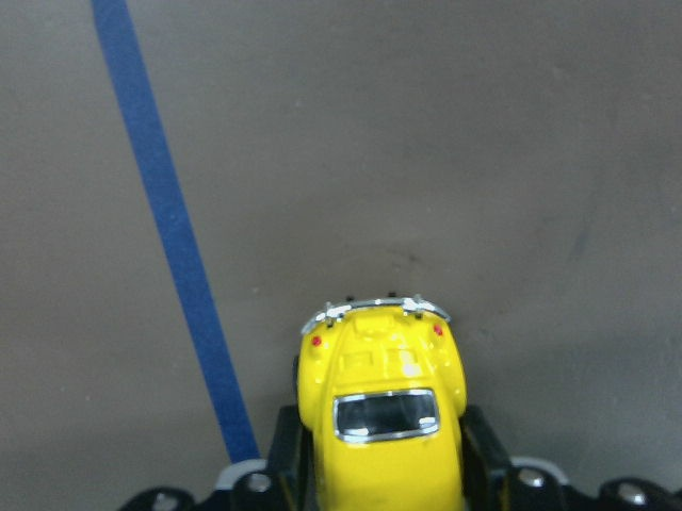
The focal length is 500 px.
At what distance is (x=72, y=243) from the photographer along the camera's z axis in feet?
0.485

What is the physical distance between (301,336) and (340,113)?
68 mm

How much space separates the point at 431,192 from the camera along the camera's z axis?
142 mm

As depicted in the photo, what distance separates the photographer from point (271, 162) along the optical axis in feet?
0.461

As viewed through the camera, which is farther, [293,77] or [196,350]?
[196,350]

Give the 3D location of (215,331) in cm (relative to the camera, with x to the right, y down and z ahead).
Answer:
(-4.0, 2.4, 15.4)

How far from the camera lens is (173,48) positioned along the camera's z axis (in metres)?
0.133

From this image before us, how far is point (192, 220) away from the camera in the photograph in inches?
5.72

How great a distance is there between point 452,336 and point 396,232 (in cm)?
3.4

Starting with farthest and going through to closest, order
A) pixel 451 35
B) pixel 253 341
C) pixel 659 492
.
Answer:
pixel 253 341 → pixel 451 35 → pixel 659 492

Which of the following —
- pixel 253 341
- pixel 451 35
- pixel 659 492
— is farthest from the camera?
pixel 253 341

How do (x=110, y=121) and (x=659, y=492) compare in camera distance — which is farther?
(x=110, y=121)

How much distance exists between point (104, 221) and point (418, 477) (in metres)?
0.112

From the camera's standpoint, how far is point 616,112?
135 millimetres

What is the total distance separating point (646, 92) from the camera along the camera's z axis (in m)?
0.133

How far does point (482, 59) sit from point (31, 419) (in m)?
0.180

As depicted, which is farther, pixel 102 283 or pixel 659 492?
pixel 102 283

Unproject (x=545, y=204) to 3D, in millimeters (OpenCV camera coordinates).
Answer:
(58, -15, 142)

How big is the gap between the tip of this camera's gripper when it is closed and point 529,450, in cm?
5.0

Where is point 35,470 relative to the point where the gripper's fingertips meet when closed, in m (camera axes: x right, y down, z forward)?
(-0.117, 0.016, 0.008)

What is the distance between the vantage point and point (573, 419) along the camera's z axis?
0.522 ft

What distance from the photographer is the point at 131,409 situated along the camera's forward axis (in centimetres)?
16.2

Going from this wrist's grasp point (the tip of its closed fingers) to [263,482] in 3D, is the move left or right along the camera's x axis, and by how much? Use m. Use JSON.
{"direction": "left", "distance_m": 0.030}

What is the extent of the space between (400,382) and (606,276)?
0.071 m

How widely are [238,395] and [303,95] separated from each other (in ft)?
0.312

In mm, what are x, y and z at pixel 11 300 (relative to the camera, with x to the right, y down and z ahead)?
(-103, 14, 153)
